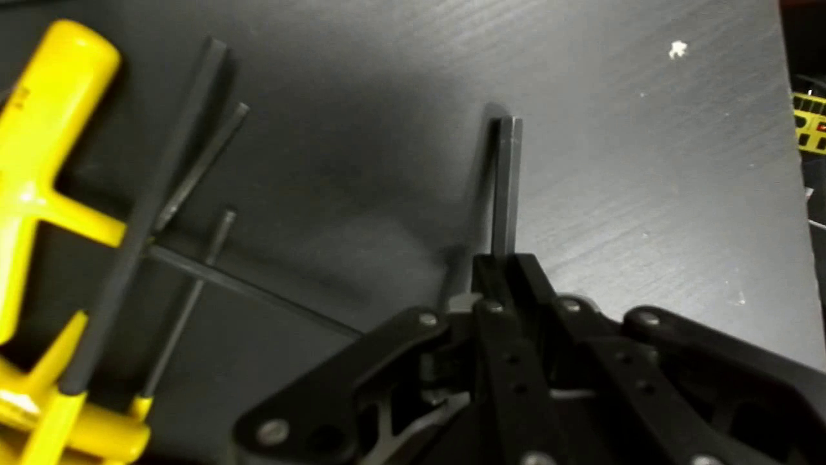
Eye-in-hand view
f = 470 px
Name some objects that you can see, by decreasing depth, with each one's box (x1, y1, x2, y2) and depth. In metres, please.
1. yellow handle hex key: [103, 209, 237, 465]; 0.180 m
2. yellow handle hex key: [19, 39, 227, 465]; 0.147 m
3. yellow handle hex key: [0, 20, 125, 344]; 0.129 m

